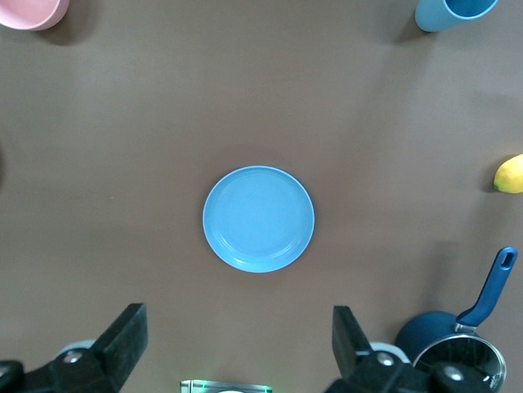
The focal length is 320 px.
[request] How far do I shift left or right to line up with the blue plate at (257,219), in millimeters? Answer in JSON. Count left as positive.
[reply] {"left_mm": -4}
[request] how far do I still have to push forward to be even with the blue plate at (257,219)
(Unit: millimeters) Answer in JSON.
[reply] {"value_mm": 418}
